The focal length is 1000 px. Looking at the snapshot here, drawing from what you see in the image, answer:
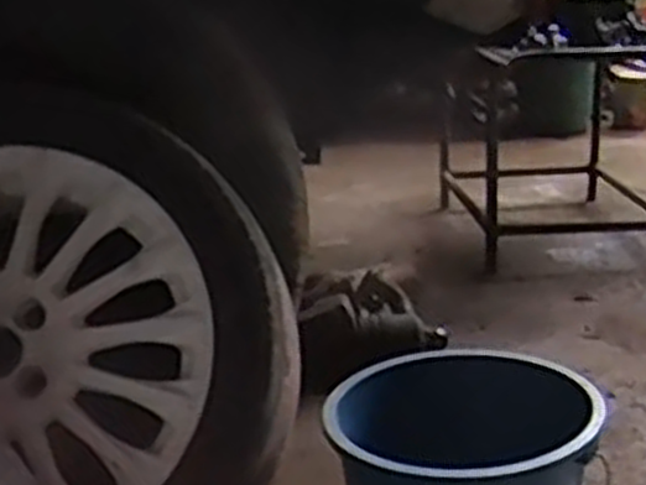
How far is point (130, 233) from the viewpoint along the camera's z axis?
114.2 cm

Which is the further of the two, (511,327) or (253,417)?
(511,327)

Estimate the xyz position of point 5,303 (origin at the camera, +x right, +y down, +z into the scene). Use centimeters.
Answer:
(-33.4, 6.5, 109.6)

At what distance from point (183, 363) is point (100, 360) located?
8.6 centimetres

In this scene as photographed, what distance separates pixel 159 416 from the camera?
105.6 cm

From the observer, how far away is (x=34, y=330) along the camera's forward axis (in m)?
1.086

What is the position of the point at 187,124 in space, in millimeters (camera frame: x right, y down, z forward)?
(-183, -161, 1392)

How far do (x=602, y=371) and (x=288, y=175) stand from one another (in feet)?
2.726

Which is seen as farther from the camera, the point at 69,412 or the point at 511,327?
the point at 511,327

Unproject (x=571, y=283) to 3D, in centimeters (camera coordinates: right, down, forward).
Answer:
(60.4, 10.1, 238.7)

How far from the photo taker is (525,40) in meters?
2.380

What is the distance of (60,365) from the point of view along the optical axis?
1076 millimetres

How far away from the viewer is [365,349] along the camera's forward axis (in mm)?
1752

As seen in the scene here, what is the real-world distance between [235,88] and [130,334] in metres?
0.455

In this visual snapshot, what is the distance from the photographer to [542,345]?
198.0 cm

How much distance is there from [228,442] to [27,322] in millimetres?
250

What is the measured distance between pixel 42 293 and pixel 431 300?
1.258 metres

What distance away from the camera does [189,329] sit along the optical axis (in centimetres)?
107.9

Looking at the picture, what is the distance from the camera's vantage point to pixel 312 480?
140.8 centimetres

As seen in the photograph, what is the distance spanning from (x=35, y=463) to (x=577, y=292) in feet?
5.119
